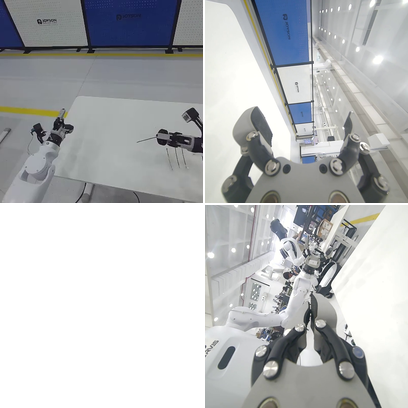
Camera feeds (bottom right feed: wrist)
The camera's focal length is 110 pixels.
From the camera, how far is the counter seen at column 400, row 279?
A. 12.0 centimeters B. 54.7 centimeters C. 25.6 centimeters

C. 25.6 centimeters

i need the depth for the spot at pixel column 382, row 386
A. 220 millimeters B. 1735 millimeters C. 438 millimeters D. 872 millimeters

A. 220 millimeters

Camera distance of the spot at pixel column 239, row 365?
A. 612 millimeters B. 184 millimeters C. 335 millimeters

C. 335 millimeters

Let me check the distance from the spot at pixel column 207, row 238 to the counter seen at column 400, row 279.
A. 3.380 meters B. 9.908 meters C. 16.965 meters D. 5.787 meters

D. 5.787 meters

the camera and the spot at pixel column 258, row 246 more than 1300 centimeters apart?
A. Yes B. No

B. No

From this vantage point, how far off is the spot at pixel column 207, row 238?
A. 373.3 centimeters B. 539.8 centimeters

A. 373.3 centimeters

